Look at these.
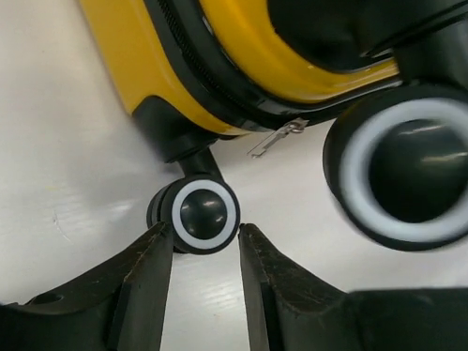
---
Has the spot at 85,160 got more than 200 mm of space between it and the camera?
Yes

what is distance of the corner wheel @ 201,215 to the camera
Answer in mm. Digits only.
231

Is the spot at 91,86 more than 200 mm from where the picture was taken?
Yes

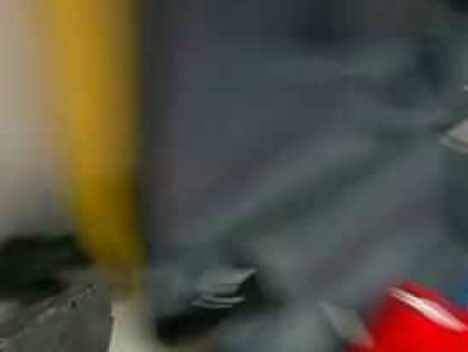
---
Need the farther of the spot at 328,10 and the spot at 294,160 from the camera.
spot at 294,160

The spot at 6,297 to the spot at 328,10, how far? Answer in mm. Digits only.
268

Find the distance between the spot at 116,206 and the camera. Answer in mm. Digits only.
385

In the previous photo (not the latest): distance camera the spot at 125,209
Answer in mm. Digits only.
257

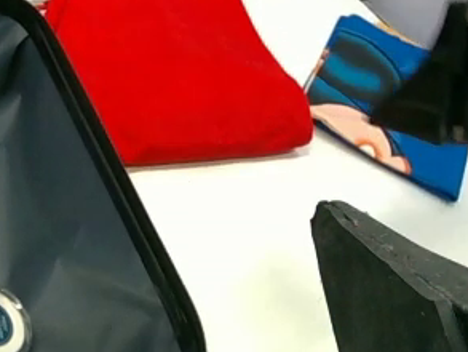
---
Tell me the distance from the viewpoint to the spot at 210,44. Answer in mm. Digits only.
715

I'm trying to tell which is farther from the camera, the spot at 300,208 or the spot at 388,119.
spot at 300,208

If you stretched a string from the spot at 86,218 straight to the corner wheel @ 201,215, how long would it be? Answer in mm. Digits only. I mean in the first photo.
78

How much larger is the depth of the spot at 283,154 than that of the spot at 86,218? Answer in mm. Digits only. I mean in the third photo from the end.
117

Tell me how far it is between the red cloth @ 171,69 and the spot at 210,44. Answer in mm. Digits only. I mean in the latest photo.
79

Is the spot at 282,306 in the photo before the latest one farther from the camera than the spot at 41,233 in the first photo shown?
Yes

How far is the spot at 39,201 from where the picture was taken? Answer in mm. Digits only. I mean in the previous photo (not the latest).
445

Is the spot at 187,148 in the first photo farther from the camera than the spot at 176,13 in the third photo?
No

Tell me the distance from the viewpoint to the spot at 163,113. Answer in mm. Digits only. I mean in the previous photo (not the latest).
341

